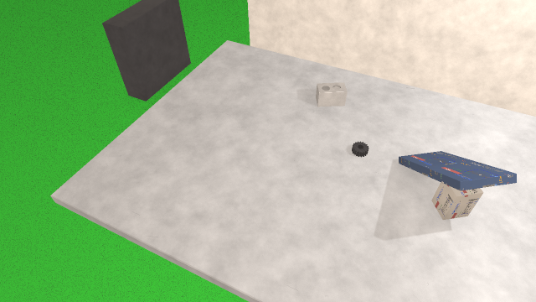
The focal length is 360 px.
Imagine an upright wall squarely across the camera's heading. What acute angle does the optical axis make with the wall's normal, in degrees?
46°
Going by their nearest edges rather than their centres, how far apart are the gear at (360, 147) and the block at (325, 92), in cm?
16.0 cm
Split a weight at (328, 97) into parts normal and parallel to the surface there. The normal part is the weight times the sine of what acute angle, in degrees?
0°
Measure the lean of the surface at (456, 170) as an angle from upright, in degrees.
55°
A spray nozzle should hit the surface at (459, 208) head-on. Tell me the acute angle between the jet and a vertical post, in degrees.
90°
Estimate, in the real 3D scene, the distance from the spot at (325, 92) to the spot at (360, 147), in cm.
18.9 cm
